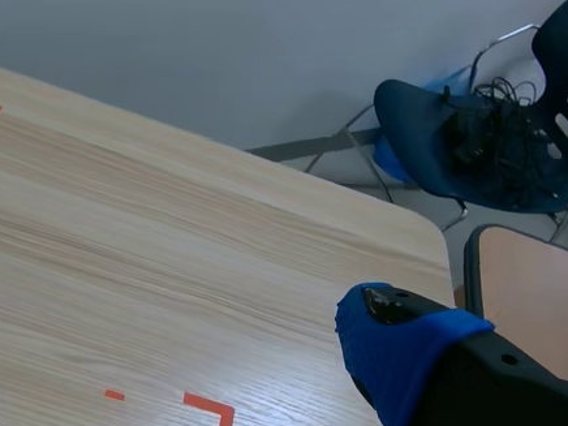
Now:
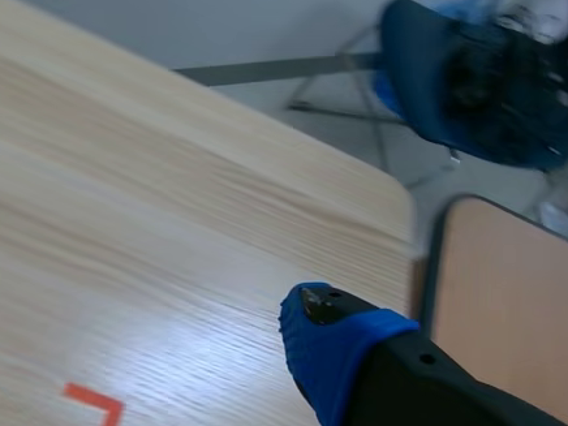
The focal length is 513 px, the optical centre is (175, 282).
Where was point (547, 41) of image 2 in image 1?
[527, 103]
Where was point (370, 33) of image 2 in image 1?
[367, 112]
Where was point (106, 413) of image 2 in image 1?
[220, 417]
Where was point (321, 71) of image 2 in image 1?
[326, 149]
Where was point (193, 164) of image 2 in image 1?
[256, 215]
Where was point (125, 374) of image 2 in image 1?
[231, 384]
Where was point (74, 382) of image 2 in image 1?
[191, 392]
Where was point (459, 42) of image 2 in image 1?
[449, 111]
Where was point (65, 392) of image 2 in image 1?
[185, 401]
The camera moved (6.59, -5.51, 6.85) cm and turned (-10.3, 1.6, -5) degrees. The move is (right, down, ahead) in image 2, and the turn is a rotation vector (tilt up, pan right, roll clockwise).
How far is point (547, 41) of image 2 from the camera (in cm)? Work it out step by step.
In image 1: (527, 103)
Lens distortion: too large to triangulate
Depth by eye: about 130.2 cm
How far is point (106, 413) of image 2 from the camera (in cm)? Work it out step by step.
In image 1: (220, 417)
Lens distortion: small
Without the rotation = (220, 417) rotated by (10.3, -1.6, 5) degrees = (197, 324)
Shift in x = 197 - 106 = 91 px
Pixels from centre = 197 - 175 = 22 px
Depth = (focal length * move right - pixels from centre * move ahead) / shift = (513 * 6.59 - 22 * 6.85) / 91 = (3380.67 - 150.7) / 91 = 3229.97 / 91 = 35.5 cm
